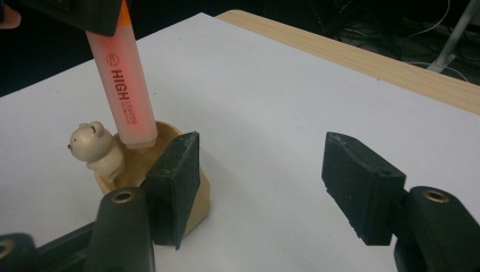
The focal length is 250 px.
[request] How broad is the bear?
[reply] 0.9 inches
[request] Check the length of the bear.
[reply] 1.6 inches
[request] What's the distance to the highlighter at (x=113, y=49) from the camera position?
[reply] 5.4 inches
